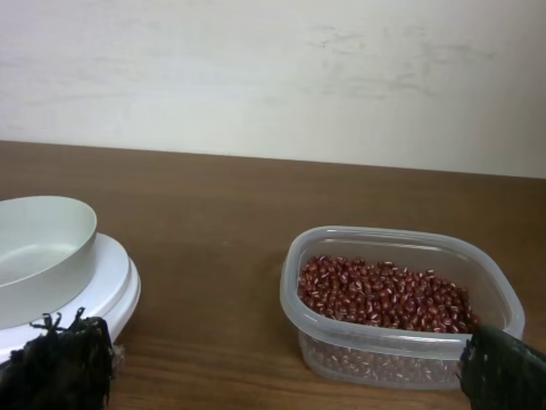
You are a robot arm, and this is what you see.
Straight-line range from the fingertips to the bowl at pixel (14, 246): 325 mm.
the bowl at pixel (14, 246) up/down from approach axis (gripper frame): Down: 92 mm.
